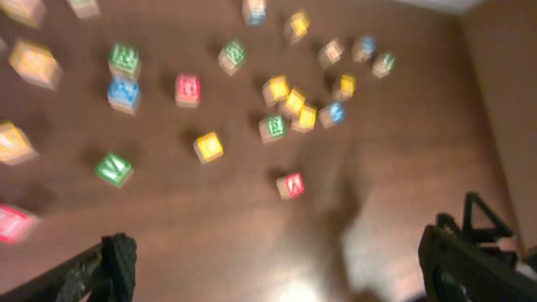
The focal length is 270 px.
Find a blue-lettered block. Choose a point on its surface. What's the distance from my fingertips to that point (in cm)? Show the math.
Where the fingertips would meet: pixel (266, 247), depth ≈ 9.5 cm
Blue-lettered block: pixel (123, 91), depth ≈ 36.7 cm
Forward = object depth - fingertip depth = 36.7 - 9.5 = 27.2 cm
Right of the fingertips ≈ -19.6 cm
Down from the fingertips ≈ -11.6 cm
Total distance = √(forward² + right² + down²) = √(27.2² + (-19.6)² + (-11.6)²) = 35.5 cm
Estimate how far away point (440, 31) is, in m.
0.84
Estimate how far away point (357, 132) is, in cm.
58.6
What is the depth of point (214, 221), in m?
0.41
